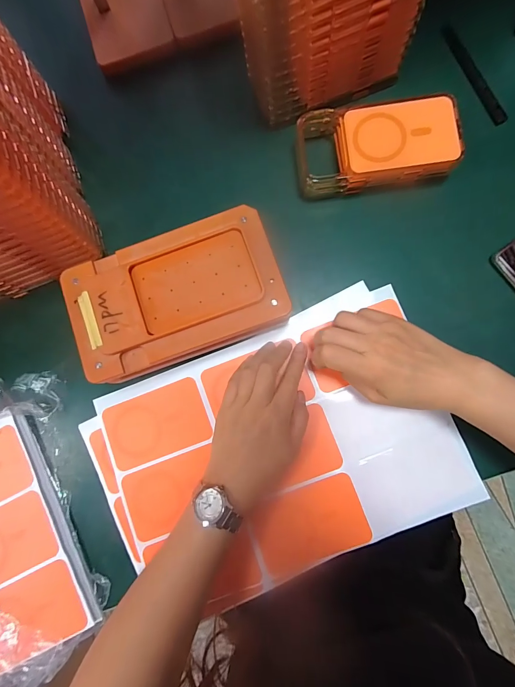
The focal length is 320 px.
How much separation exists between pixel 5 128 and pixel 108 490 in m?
0.332

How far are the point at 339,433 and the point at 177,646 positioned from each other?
0.764 feet

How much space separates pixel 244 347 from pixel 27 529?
0.292 metres

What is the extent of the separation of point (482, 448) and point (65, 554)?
1.411 ft

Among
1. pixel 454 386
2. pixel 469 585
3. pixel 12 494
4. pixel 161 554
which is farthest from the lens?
pixel 469 585

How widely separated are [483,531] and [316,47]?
51.49 inches

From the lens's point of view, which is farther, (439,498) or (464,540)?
(464,540)

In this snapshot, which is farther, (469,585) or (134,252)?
(469,585)

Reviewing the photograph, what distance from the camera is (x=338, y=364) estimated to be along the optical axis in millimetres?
276

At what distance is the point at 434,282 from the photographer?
1.242 feet

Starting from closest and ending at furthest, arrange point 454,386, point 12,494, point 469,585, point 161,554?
point 454,386 → point 161,554 → point 12,494 → point 469,585

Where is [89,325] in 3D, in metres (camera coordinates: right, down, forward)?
(-0.153, -0.016, 0.291)

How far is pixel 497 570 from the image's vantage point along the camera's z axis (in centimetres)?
100.5

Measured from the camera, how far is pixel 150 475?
0.339 meters

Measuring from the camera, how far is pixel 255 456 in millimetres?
295

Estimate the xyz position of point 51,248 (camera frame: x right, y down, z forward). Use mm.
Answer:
(-198, -91, 306)

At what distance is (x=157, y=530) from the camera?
1.079 feet

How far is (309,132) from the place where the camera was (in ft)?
1.119

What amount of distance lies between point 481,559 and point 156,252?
1.311m

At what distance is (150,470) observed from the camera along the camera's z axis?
340 millimetres

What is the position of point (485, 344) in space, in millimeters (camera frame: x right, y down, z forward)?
(249, 1, 348)

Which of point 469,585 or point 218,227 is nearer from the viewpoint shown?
point 218,227

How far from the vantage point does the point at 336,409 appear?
33.2 centimetres
